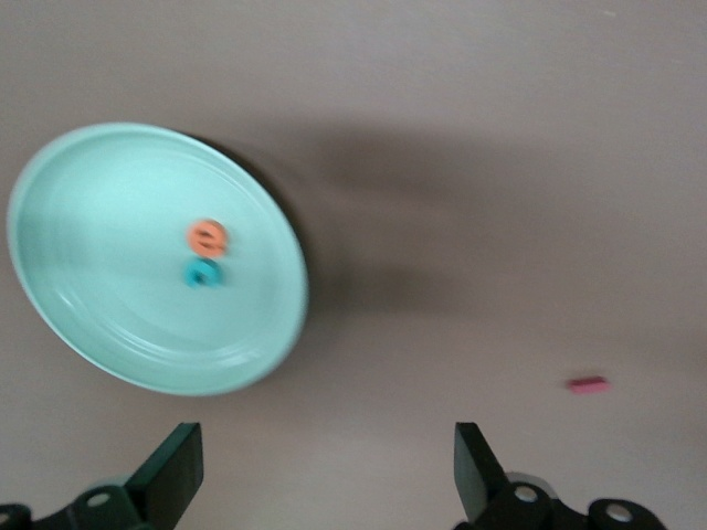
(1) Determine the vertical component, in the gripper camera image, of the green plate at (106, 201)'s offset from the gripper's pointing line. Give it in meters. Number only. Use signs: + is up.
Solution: 0.097
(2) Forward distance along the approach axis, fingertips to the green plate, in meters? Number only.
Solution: 0.130
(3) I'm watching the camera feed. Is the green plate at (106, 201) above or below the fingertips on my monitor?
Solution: Above
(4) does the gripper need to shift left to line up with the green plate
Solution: Yes
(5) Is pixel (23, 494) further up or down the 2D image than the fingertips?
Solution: Down
